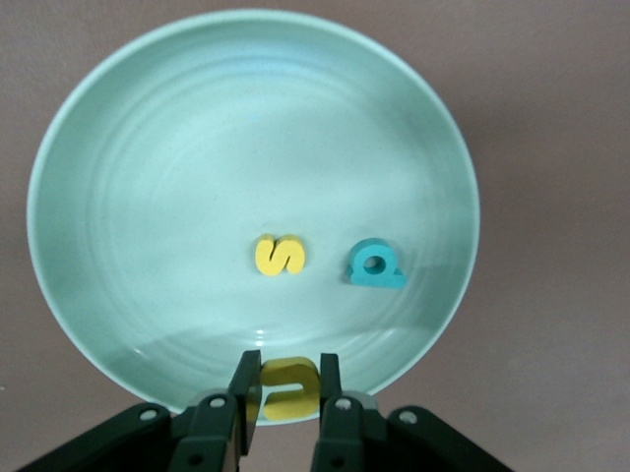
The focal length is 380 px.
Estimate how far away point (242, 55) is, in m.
0.155
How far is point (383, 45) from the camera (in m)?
0.169
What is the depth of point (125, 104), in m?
0.154
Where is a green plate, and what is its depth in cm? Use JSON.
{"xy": [118, 128], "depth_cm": 15.9}
